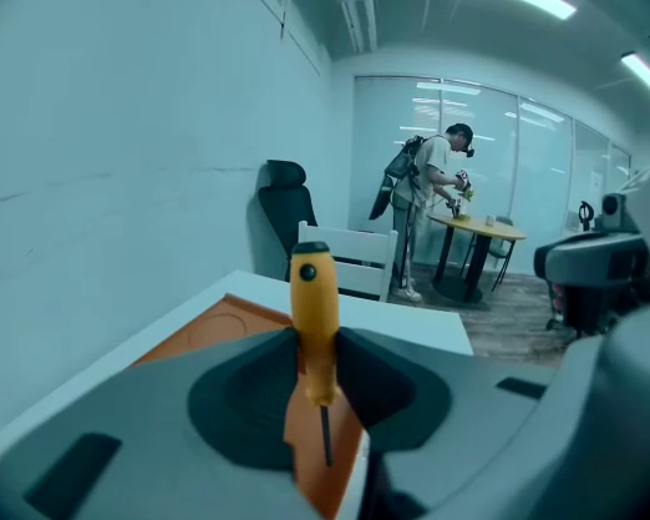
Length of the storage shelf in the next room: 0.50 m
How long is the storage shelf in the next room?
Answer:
The storage shelf in the next room is 0.50 m long.
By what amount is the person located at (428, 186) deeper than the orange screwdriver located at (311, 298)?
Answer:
119.1 centimetres
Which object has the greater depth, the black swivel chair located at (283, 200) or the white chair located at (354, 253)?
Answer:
The black swivel chair
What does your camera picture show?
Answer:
A gripper holds a screwdriver over a white table with an orange tray, while a person wearing a backpack stands at a round table in the background.
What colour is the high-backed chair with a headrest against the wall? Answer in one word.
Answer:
Black
